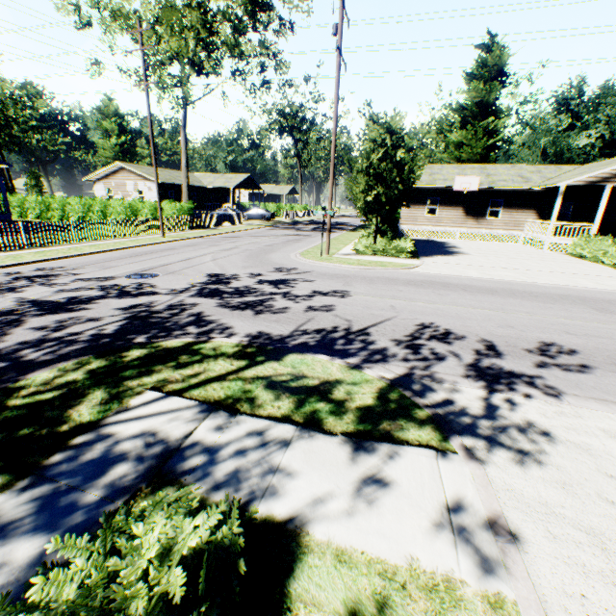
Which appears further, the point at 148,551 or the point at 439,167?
the point at 439,167

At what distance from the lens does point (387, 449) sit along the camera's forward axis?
3.55 m

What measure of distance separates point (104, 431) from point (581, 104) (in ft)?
286

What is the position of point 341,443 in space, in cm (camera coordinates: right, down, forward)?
(39, 159, 362)

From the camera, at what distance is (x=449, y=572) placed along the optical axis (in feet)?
7.85

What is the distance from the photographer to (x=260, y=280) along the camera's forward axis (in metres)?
11.2

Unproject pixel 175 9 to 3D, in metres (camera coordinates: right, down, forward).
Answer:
(-8.67, -19.59, 20.19)

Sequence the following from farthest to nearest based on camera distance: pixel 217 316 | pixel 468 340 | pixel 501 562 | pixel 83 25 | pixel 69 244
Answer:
pixel 83 25
pixel 69 244
pixel 217 316
pixel 468 340
pixel 501 562

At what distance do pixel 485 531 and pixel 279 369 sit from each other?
10.9 ft

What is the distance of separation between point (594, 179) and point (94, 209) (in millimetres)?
39197

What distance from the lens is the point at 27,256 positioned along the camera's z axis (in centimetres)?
1329

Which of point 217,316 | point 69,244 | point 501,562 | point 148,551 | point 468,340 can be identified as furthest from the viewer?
point 69,244

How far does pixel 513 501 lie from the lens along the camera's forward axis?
119 inches

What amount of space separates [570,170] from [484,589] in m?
35.2

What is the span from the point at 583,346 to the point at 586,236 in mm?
19240

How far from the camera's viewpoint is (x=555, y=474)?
3363mm

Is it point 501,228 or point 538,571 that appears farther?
point 501,228

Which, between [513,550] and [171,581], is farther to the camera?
[513,550]

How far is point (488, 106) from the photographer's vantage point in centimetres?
3375

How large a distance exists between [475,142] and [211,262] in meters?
34.6

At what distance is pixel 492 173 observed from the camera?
27.2 metres

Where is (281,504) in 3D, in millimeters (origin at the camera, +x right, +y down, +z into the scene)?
(-246, 1827, 2859)

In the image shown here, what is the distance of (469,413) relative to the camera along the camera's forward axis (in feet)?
14.2
